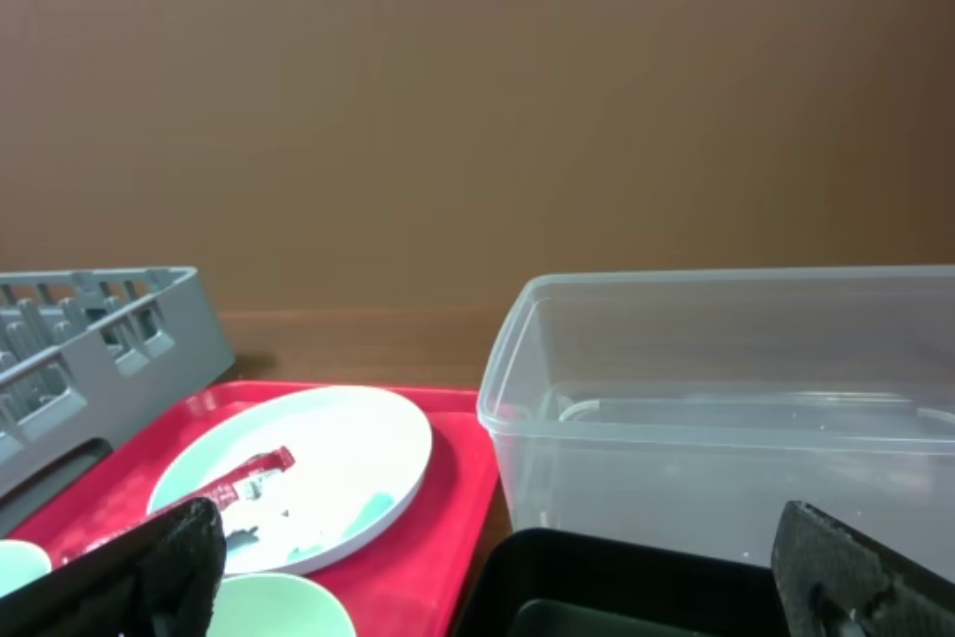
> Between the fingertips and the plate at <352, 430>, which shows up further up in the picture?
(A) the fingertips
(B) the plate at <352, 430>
B
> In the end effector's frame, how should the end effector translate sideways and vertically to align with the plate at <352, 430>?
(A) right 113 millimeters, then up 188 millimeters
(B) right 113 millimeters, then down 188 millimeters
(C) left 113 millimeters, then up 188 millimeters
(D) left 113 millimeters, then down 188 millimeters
D
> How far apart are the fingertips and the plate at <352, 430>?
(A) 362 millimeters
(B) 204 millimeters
A
